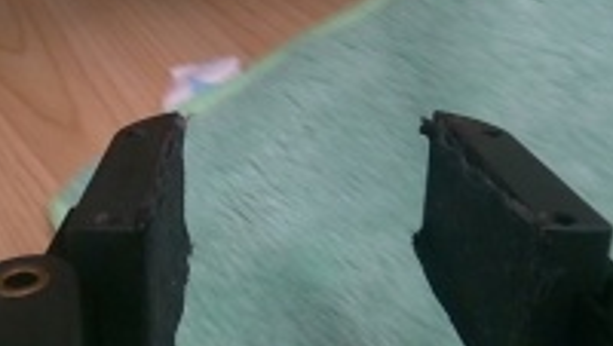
camera to the spot at (194, 26) distance pls
Give it in inches. A rough figure will do.
=> 8
Compute the depth difference, the spot at (93, 130) minus the spot at (504, 304). Give it in inches. A rough figure will do.
=> 4
how far is it the spot at (65, 307) to the spot at (194, 26)
Give it in inches. A rough figure will do.
=> 6
Estimate the distance that separates the spot at (93, 130) and the spot at (507, 1). Give it in inches. A rough figure will do.
=> 5
Looking at this photo, what's the depth of the spot at (507, 1)? Give it in inches. A rough figure will do.
=> 8
In this image, which is closer: the spot at (53, 22) or the spot at (525, 277)?
=> spot at (525, 277)
Check: the spot at (65, 307) nearer than 1 in to camera?
=> No.
How distant is the spot at (53, 22) from the spot at (525, 277)? Give it in inches. A rough figure will do.
=> 7
